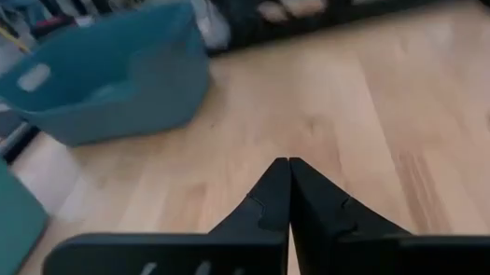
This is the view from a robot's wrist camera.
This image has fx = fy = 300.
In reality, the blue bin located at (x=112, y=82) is 27.6 centimetres wide.
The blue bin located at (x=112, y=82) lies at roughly 56.0 centimetres from the camera.
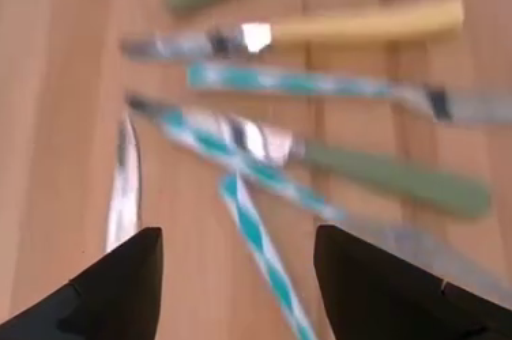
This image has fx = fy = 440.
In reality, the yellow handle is 2.2 centimetres wide.
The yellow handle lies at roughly 27.3 centimetres from the camera.
